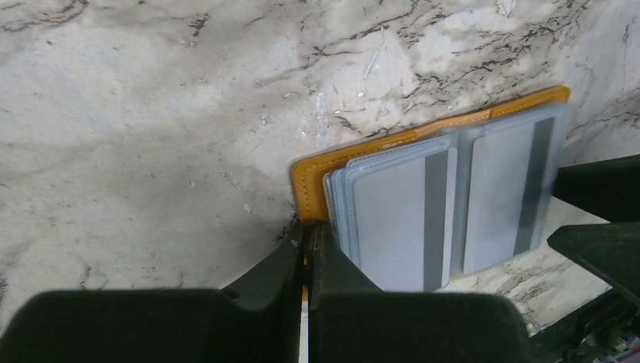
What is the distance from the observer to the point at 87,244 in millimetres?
119

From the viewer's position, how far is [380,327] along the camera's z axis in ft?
0.102

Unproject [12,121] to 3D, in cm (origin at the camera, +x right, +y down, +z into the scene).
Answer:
(-8.7, -1.7, 9.8)

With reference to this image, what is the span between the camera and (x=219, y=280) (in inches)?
5.75

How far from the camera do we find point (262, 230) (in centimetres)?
14.5

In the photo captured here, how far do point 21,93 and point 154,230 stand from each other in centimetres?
5.6

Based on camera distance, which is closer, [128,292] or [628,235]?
[128,292]

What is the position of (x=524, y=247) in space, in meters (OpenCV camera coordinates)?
(0.126, 0.041, 0.206)

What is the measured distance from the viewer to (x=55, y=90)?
0.326 ft

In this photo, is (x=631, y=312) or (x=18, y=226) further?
(x=631, y=312)

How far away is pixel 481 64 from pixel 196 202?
139 millimetres

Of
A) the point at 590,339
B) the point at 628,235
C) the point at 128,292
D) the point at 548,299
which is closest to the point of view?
the point at 128,292

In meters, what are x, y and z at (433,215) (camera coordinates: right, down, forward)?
(0.056, 0.017, 0.167)

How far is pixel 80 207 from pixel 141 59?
53mm

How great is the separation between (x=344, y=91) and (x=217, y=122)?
50 millimetres

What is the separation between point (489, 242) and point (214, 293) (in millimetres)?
193

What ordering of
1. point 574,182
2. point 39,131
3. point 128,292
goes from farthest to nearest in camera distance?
point 574,182, point 39,131, point 128,292

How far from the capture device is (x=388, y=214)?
6.17 inches

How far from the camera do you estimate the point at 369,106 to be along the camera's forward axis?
0.466 feet

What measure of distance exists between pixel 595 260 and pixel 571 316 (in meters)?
0.225

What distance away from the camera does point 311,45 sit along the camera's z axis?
123 millimetres

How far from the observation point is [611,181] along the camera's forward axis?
0.180m
